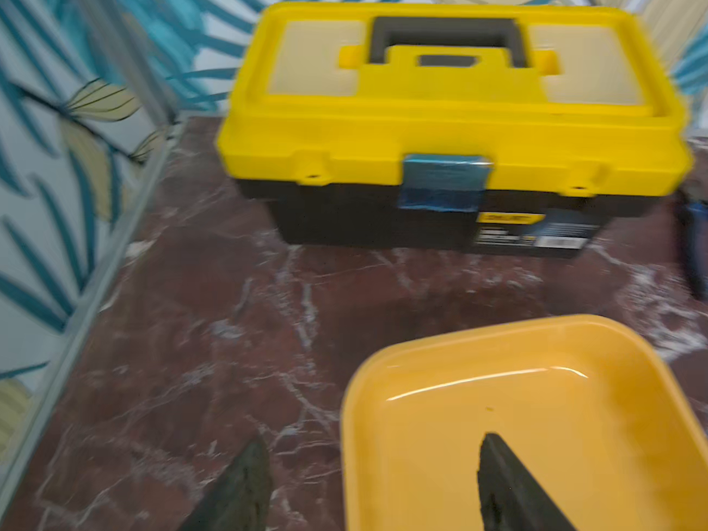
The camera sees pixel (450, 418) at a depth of 32.4 centimetres.
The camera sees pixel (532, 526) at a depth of 6.6 centimetres.
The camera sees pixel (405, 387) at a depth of 33.5 centimetres.
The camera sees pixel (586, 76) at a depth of 26.3 centimetres.
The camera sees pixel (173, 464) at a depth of 33.0 centimetres.
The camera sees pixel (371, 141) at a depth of 26.4 centimetres.
